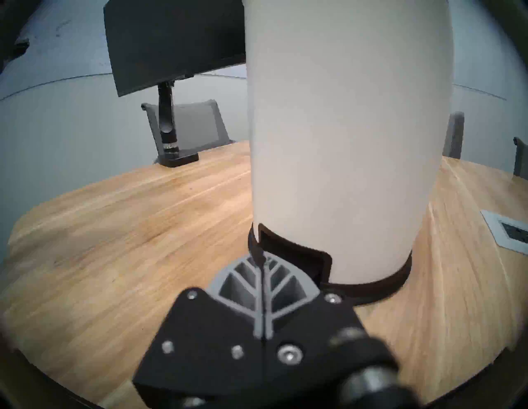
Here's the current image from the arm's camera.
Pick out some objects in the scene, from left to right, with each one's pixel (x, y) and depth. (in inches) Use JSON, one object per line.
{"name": "black monitor", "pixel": [150, 43], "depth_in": 17.6}
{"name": "gray mesh chair", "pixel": [199, 126], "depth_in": 43.9}
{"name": "white cylinder", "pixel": [349, 100], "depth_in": 3.9}

